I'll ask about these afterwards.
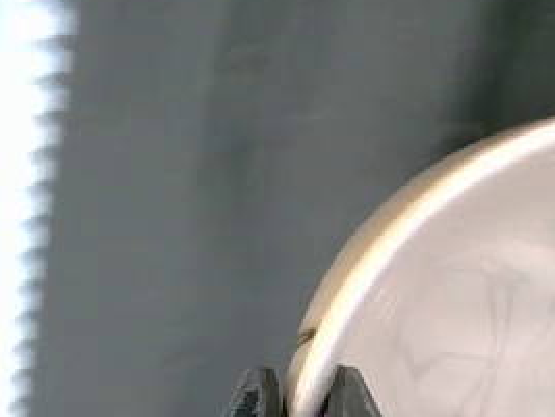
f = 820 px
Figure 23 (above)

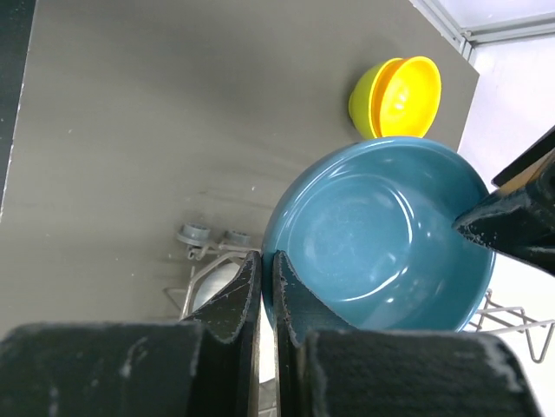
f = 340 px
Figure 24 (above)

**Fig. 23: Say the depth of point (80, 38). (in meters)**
0.233 metres.

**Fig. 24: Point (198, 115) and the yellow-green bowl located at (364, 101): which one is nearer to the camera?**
Point (198, 115).

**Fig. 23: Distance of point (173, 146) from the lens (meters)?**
0.231 metres.

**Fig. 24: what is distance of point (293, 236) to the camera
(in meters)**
0.168 metres.

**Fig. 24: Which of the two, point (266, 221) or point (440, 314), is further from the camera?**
Point (266, 221).

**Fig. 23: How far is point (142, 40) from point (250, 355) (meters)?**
0.094 metres.

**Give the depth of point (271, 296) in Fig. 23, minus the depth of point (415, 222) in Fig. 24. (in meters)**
0.048 metres.

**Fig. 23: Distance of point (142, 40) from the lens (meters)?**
0.226 metres.

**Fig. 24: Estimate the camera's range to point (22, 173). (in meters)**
0.262 metres.

